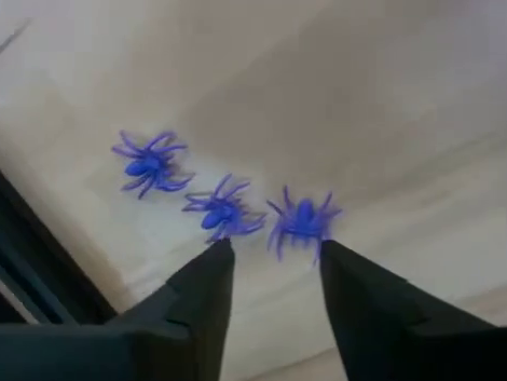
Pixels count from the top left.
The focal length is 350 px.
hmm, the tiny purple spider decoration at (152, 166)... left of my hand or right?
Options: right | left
left

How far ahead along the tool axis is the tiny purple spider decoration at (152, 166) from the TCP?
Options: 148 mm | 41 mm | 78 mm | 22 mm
41 mm

